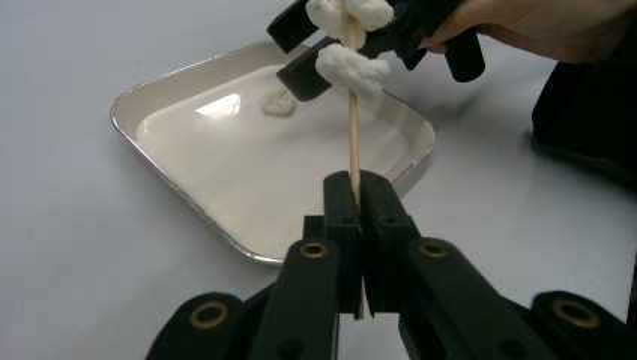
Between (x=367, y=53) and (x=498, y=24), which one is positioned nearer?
(x=367, y=53)

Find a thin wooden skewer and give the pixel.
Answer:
(353, 135)

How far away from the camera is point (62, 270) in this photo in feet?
0.437

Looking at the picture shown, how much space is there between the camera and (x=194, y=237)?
152mm

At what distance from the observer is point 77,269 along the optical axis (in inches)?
5.30

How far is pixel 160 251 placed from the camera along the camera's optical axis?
0.145m

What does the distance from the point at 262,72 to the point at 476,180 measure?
17.1 centimetres

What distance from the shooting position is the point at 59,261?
136 mm

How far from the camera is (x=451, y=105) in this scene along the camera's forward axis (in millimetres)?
263

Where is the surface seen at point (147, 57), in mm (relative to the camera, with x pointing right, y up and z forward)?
(-127, 92, 243)

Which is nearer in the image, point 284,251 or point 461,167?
point 284,251

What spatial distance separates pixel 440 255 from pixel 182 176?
0.145 meters

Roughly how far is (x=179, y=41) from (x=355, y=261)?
0.260 m

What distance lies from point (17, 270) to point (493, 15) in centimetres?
26.1

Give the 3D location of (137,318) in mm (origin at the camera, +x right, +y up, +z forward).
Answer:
(-70, -54, 126)

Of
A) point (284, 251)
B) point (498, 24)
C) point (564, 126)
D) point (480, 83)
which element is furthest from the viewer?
point (480, 83)

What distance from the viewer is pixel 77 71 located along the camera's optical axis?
0.221 meters

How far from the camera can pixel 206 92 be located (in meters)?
0.223
